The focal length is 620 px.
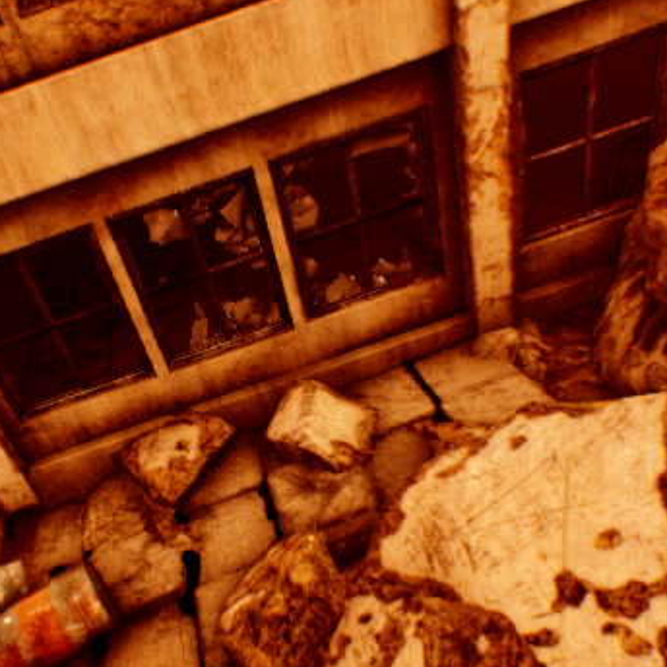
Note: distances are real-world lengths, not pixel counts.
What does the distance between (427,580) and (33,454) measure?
159 inches

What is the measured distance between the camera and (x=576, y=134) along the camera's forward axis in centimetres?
975

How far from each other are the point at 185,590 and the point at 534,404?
2.90 metres

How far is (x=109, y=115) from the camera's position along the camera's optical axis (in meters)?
4.47

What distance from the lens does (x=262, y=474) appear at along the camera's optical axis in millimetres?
5529

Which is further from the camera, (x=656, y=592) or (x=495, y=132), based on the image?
(x=495, y=132)

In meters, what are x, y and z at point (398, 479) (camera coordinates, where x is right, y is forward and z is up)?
(0.50, 5.10, -1.21)

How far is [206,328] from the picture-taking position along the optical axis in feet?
23.6

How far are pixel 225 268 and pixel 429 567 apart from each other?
3.09m

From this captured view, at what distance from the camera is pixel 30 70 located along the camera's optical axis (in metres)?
4.28

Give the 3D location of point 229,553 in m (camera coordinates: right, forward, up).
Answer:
(-0.86, 4.87, -1.82)

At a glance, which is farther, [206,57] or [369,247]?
[369,247]

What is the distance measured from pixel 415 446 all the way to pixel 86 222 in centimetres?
330

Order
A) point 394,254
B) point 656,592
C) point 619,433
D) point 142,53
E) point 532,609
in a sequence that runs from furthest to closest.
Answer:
1. point 394,254
2. point 142,53
3. point 619,433
4. point 532,609
5. point 656,592

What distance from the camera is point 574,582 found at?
3.24 meters

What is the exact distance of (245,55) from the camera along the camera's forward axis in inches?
182

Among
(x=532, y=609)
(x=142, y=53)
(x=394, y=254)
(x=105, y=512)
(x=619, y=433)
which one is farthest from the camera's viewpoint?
(x=394, y=254)

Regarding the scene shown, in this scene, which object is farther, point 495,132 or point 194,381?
point 194,381

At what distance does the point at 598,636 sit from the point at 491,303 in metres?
3.65

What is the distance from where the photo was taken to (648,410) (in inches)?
142

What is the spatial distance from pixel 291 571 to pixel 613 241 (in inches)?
182

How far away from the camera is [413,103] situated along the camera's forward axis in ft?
17.5

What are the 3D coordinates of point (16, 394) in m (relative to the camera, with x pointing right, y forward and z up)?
(-2.98, 5.39, -0.57)
